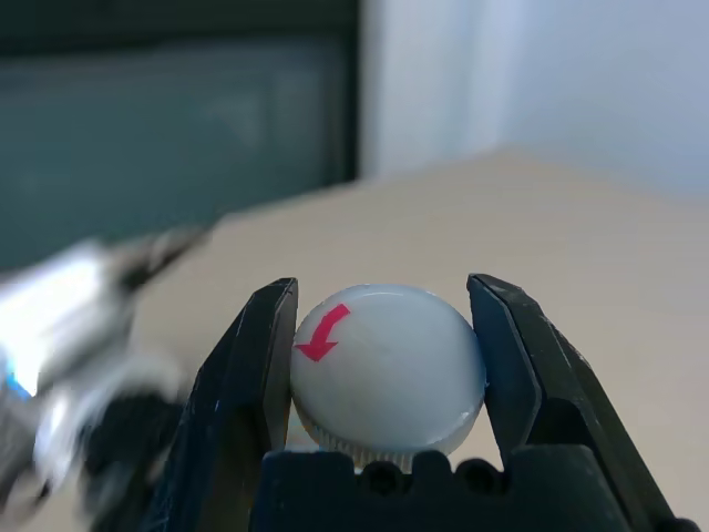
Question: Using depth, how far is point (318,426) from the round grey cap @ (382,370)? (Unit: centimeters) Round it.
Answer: around 2cm

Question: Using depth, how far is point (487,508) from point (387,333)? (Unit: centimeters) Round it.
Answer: around 6cm

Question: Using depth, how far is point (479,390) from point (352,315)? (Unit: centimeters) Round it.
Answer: around 4cm

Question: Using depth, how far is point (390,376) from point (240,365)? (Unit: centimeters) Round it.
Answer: around 4cm

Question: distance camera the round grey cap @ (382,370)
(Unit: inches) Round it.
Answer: around 4in

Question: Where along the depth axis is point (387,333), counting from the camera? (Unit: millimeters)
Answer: around 109mm

